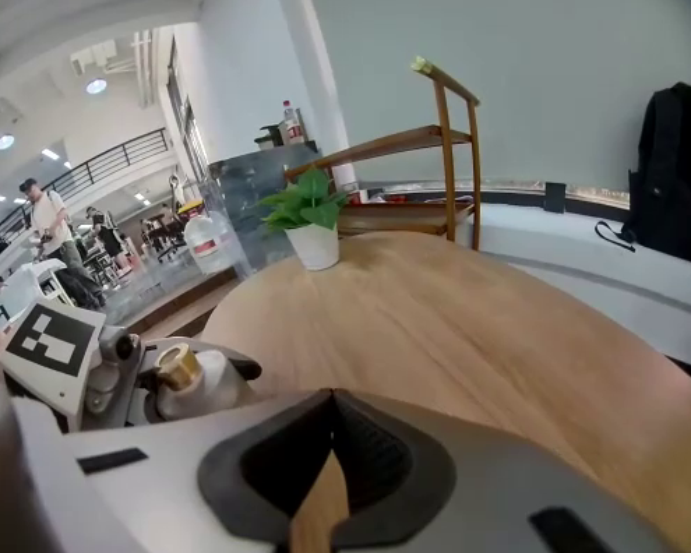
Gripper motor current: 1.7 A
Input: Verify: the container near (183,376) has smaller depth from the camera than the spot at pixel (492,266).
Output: Yep
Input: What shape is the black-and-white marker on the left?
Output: The marker is square.
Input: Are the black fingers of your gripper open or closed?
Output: Closed, or nearly closed
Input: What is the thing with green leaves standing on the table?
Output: It is a potted plant.
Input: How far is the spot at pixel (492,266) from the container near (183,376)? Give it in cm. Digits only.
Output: 41.5
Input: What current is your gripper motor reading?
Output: 1.7 A
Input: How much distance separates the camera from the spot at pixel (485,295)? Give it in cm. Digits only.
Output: 25.7
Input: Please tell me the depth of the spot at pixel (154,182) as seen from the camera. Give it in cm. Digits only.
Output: 511.6
